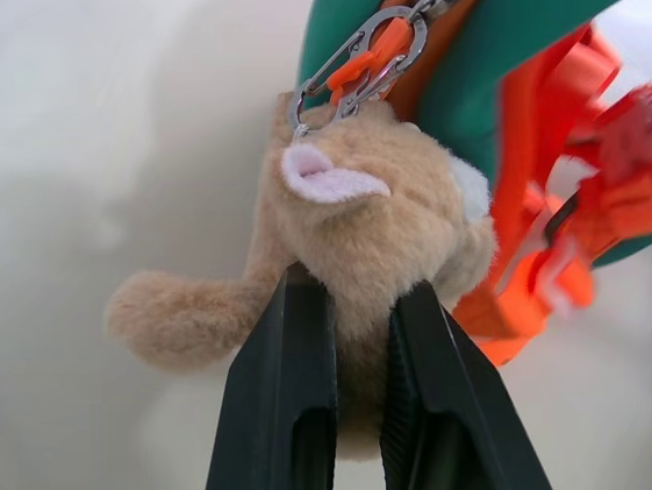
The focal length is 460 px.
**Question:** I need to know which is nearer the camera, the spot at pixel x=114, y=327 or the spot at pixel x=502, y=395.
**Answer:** The spot at pixel x=502, y=395

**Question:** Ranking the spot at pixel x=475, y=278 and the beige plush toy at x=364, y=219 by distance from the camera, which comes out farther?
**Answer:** The spot at pixel x=475, y=278

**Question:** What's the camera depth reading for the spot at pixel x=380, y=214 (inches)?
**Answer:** ~2.9 inches

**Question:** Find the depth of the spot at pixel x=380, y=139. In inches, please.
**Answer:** ~3.5 inches

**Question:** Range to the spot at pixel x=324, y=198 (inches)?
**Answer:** ~2.8 inches

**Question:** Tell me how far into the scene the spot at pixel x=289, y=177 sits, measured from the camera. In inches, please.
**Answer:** ~3.0 inches

